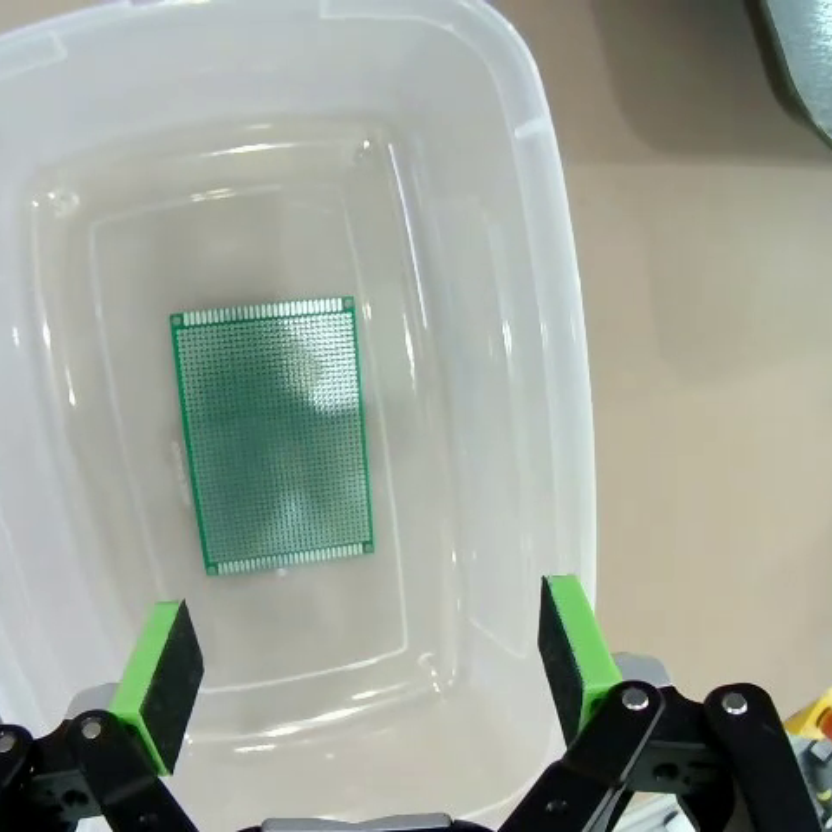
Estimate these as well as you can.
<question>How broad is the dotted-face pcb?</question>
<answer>About 3.3in across.</answer>
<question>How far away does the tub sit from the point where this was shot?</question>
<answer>7.4in, roughly.</answer>
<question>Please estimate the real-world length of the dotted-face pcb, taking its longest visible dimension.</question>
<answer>Somewhere around 4.8in.</answer>
